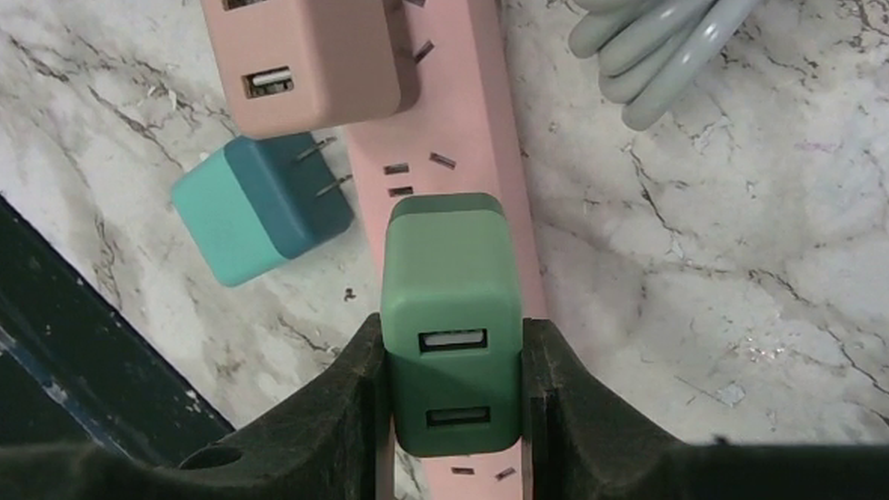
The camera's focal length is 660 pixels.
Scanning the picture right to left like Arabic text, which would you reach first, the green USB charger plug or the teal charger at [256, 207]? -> the green USB charger plug
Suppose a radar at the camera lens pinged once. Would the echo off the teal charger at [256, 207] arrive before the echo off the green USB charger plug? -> no
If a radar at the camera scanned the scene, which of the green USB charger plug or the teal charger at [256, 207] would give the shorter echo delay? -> the green USB charger plug
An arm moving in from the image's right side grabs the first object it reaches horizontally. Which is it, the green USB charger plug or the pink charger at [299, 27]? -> the green USB charger plug
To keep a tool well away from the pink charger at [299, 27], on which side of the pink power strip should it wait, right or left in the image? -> right
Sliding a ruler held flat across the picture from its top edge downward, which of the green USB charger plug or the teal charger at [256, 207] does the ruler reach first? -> the teal charger
